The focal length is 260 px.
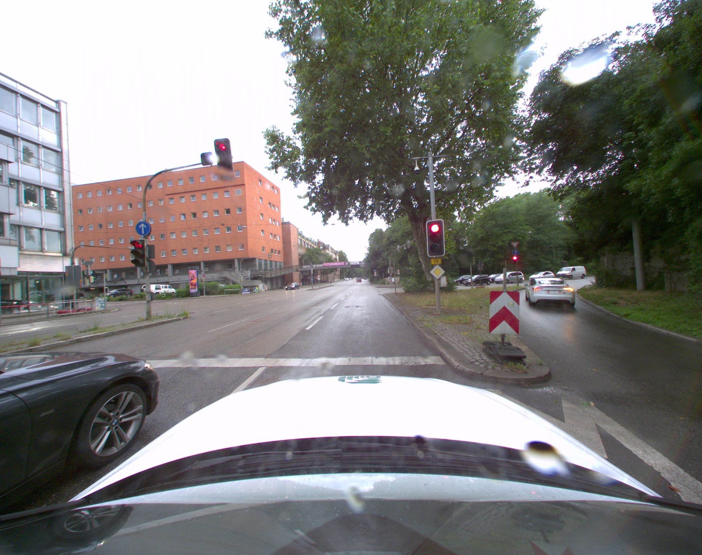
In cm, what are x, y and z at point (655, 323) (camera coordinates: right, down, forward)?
(926, 143, 812)

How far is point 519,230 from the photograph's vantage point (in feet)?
174

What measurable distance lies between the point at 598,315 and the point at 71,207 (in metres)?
38.5

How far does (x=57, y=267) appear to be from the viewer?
22.3 metres

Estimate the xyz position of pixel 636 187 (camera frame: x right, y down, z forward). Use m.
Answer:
(8.36, -2.60, 7.82)

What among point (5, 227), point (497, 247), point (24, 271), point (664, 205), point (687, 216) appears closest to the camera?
point (687, 216)

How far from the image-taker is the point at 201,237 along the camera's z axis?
191 feet

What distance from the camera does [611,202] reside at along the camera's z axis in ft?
53.5

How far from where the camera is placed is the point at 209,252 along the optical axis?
57.8 metres

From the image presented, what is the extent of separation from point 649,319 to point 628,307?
2.64 m

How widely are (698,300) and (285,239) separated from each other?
255 ft

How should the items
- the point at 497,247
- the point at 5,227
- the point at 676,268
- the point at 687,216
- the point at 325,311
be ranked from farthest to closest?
the point at 497,247, the point at 5,227, the point at 676,268, the point at 325,311, the point at 687,216

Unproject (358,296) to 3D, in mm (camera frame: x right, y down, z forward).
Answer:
(213, 1771, 22664)

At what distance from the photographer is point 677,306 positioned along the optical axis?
32.0ft

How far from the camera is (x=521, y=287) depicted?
2500 cm

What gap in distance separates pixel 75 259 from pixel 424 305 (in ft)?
102

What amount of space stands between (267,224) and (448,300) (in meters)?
60.2

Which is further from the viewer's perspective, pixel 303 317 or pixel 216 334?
pixel 303 317

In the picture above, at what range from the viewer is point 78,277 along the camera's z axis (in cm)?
1904

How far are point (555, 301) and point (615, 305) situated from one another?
7.70ft

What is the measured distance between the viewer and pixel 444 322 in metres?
7.83

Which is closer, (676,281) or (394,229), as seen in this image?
(676,281)

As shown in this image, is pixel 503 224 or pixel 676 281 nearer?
pixel 676 281
